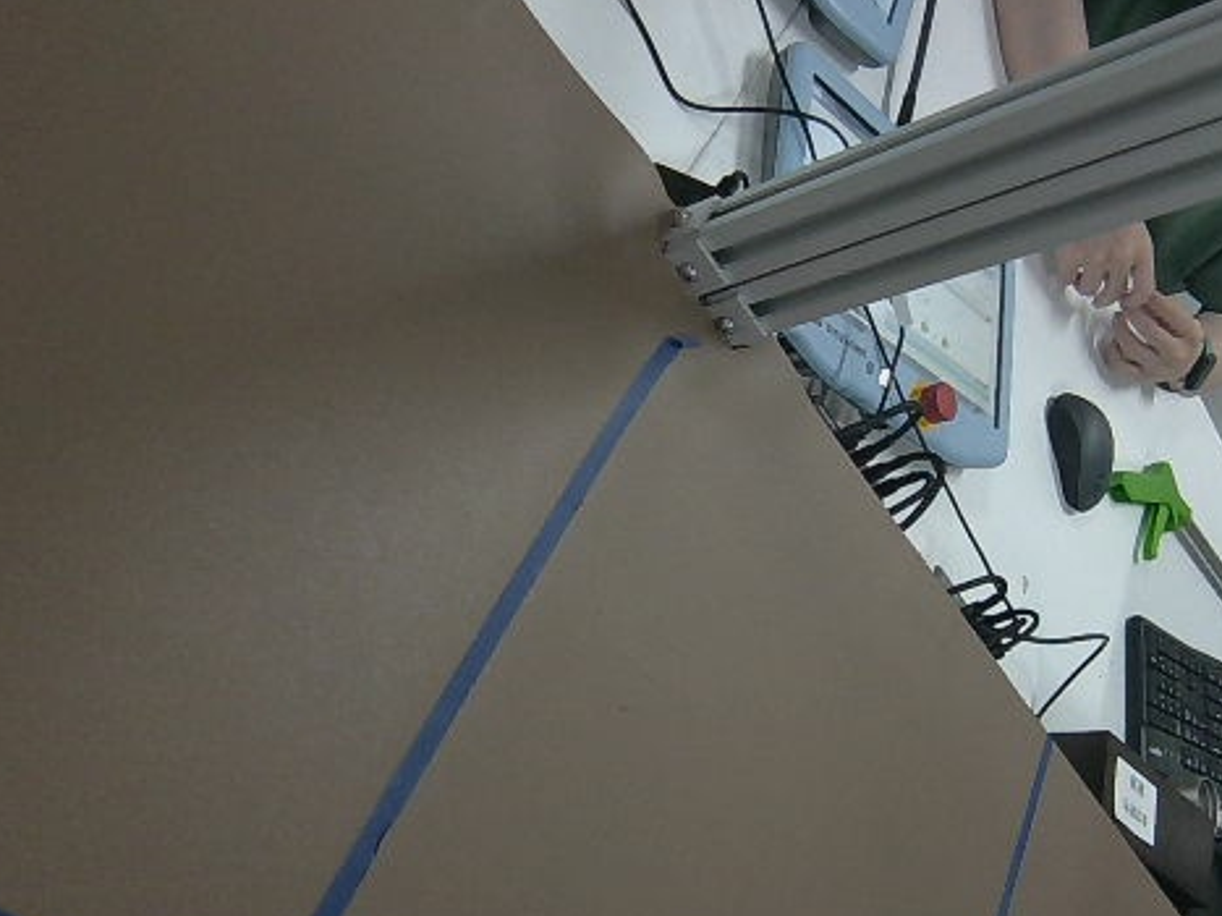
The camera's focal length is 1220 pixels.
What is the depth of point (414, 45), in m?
0.476
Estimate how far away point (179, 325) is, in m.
0.389
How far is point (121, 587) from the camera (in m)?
0.364
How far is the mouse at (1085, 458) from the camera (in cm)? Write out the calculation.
Physical size ≈ 10.0 cm
Edge pixels: (1071, 394), (1095, 501)
Size in pixels = √((1095 - 1071)² + (501 - 394)²) = 110 px
Distance = focal length · physical size / size in pixels = 1220 · 10.0 / 110 = 110.9 cm
